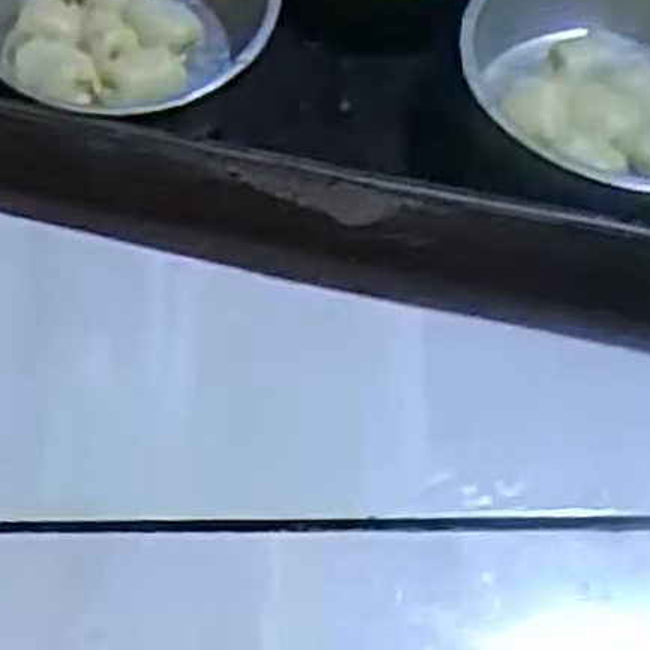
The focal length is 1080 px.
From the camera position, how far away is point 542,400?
536 millimetres

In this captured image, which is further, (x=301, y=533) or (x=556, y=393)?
(x=556, y=393)

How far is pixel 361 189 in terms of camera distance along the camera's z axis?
1.607ft

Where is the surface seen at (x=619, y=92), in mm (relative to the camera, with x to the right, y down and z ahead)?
(144, -114, 562)

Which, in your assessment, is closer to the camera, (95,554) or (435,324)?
(95,554)

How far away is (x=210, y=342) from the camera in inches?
21.91

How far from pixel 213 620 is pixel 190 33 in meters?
0.307

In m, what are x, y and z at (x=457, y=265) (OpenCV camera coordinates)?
(0.060, -0.026, 0.508)

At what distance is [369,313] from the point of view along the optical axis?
0.530 metres

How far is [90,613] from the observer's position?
438mm

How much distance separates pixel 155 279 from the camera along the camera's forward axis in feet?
1.764

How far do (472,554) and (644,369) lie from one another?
0.431ft

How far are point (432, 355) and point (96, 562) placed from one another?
19.3cm

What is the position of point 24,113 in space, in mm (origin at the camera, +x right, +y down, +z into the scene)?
(-138, -97, 490)

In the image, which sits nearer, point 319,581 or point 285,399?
point 319,581

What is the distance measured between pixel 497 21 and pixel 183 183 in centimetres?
19.9

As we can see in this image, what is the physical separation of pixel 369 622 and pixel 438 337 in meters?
0.149

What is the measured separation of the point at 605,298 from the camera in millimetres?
507

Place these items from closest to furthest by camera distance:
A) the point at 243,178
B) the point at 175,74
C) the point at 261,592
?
the point at 261,592
the point at 243,178
the point at 175,74

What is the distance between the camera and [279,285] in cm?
53.0

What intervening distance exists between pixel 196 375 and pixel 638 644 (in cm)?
25.3

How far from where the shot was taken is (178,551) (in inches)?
17.62

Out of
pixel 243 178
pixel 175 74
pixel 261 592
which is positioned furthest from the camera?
pixel 175 74
